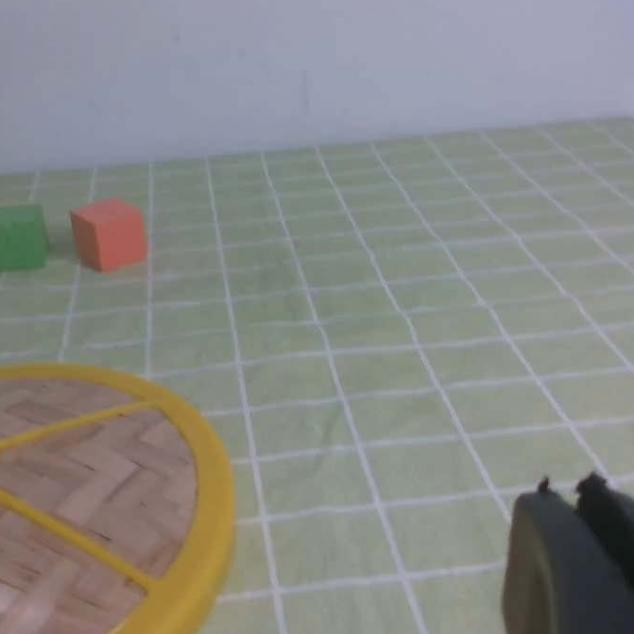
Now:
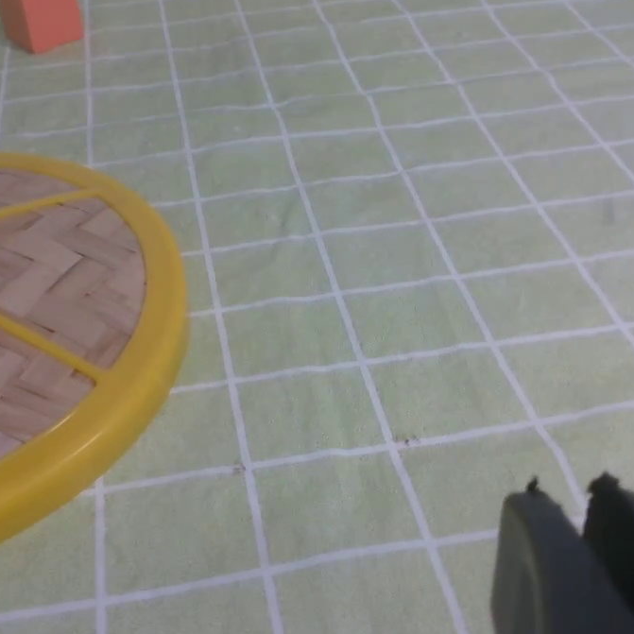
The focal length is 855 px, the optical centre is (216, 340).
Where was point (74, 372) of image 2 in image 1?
[127, 581]
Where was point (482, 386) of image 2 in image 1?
hidden
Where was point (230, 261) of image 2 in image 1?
[276, 470]
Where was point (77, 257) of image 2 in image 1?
[135, 467]
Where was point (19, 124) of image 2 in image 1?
[84, 335]
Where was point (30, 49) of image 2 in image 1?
[99, 268]
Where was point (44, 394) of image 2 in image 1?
[99, 601]
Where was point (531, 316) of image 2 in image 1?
hidden
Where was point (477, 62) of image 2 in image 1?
[507, 286]
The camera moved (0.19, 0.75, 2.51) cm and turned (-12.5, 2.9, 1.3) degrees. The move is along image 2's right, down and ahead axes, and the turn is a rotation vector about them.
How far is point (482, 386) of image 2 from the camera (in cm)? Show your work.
Match in image 1: hidden, so can't triangulate
Estimated depth ~ 29.6 cm
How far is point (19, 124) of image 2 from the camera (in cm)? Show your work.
Match in image 1: (84, 335)
Lens distortion: small
Corrected for the turn = (84, 335) rotated by (12.5, -2.9, -1.3) degrees = (33, 148)
Shift in y = 148 - 124 = 24 px
Pixels from centre = 148 - 340 = -192 px
Depth = (focal length * move down - pixels from centre * move ahead) / shift = (855 * 0.75 - (-192) * 2.51) / 24 = (641.25 - (-481.92)) / 24 = 1123.17 / 24 = 46.8 cm
